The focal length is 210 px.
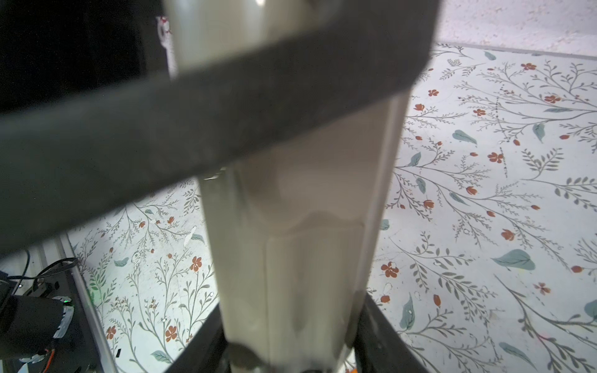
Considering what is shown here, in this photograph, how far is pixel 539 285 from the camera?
19.8 centimetres

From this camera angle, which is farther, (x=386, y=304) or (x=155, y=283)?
(x=155, y=283)

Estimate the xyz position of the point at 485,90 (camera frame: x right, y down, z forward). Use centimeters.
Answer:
(30.3, -13.7, 33.3)

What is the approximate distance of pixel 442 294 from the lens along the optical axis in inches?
8.36

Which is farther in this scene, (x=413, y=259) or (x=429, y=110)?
(x=429, y=110)

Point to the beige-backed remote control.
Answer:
[307,241]

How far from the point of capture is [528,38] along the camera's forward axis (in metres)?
0.37

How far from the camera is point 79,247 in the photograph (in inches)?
14.42

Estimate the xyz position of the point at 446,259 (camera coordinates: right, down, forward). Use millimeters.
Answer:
(164, 80, 227)

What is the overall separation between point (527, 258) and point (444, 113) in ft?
0.69

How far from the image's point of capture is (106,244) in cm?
35.6

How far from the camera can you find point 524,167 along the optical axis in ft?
0.84

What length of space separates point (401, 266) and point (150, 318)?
12.58 inches

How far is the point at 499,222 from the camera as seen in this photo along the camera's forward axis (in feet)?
0.77

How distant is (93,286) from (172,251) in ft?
0.43

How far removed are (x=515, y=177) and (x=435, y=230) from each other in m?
0.12

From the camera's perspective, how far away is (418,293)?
0.22 meters
